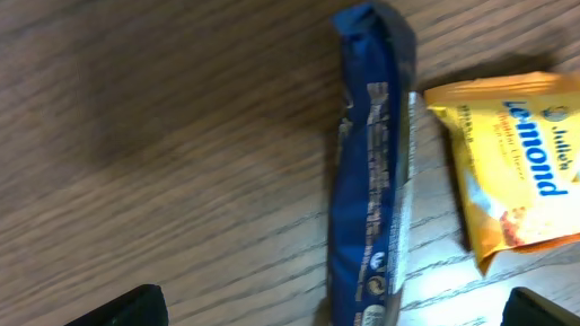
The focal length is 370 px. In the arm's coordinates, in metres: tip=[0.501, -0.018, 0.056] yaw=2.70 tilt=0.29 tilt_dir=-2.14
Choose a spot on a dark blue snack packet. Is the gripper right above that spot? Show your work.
Dark blue snack packet: pixel (371, 188)
Spot straight below the gripper: (323, 229)
Gap right in the picture ≈ 0.017 m
Gap up in the picture ≈ 0.022 m
Picture right, in the arm's axes = (cos(yaw), sin(yaw)) = (cos(2.70), sin(2.70)) = (-0.904, 0.427)
Picture up, in the arm's axes = (-sin(yaw), cos(yaw)) = (-0.427, -0.904)
Move = gap right * picture right + gap up * picture up = 0.017 * (-0.904, 0.427) + 0.022 * (-0.427, -0.904) = (-0.025, -0.013) m
Target = tip + move = (0.501, -0.018) + (-0.025, -0.013) = (0.476, -0.031) m
Distance to move = sqrt((-0.025)^2 + (-0.013)^2) = 0.028 m
Lined up (within 0.02 m)? 0.028 >= 0.02, so no
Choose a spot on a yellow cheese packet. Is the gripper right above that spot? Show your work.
Yellow cheese packet: pixel (543, 200)
Spot straight below the gripper: (323, 229)
Gap right in the picture ≈ 0.080 m
Gap up in the picture ≈ 0.019 m
Picture right, in the arm's axes = (cos(yaw), sin(yaw)) = (cos(2.70), sin(2.70)) = (-0.904, 0.427)
Picture up, in the arm's axes = (-sin(yaw), cos(yaw)) = (-0.427, -0.904)
Move = gap right * picture right + gap up * picture up = 0.080 * (-0.904, 0.427) + 0.019 * (-0.427, -0.904) = (-0.080, 0.017) m
Target = tip + move = (0.501, -0.018) + (-0.080, 0.017) = (0.421, -0.001) m
Distance to move = sqrt((-0.080)^2 + 0.017^2) = 0.082 m
Lined up (within 0.02 m)? 0.082 >= 0.02, so no
